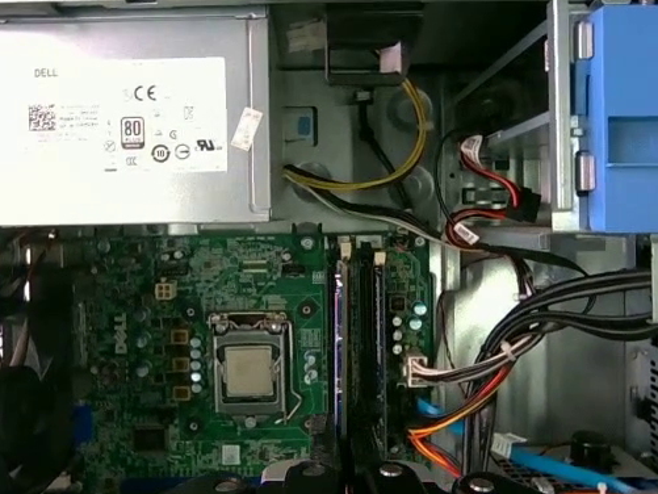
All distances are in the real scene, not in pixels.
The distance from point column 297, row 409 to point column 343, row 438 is twenty-one centimetres.
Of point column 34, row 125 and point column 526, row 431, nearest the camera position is point column 34, row 125.
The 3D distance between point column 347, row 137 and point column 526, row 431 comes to twenty-four centimetres.
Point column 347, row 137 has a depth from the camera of thirty-four centimetres.
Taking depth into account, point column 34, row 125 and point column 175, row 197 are six centimetres apart.
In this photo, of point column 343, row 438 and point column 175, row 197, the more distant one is point column 175, row 197.
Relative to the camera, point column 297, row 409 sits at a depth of thirty-four centimetres.
